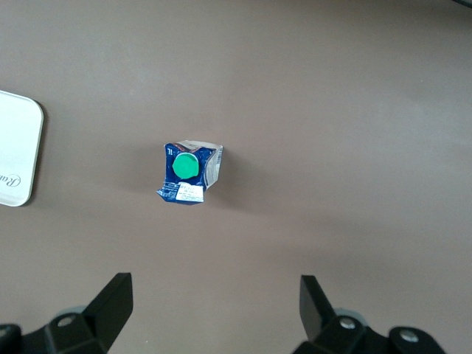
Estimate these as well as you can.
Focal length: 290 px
### The green cap: how far in front of the fingers, along the direction the hand points, in inches?
8.4

### How far should the hand move laterally to line up with the green cap, in inches? Use signs: + is right.
-2.1

### To line the tool tip up with the green cap, do you move up or down in the image?
up

